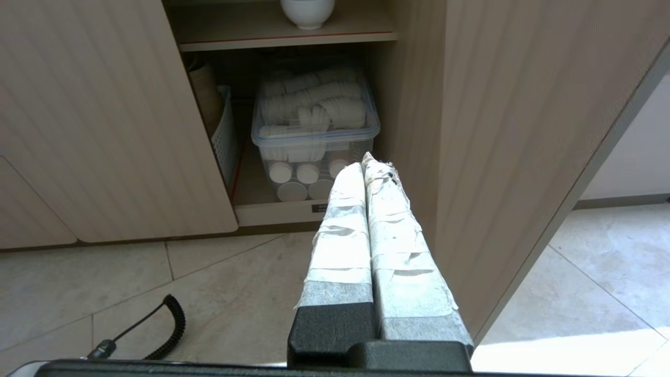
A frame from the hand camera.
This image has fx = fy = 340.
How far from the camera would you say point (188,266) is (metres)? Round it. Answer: 0.88 meters
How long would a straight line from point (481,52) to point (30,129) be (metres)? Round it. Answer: 0.78 meters
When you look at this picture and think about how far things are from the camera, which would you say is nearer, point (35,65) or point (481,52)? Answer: Point (481,52)
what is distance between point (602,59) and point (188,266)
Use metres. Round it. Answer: 0.91 meters
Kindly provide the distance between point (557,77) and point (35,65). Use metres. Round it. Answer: 0.73 meters
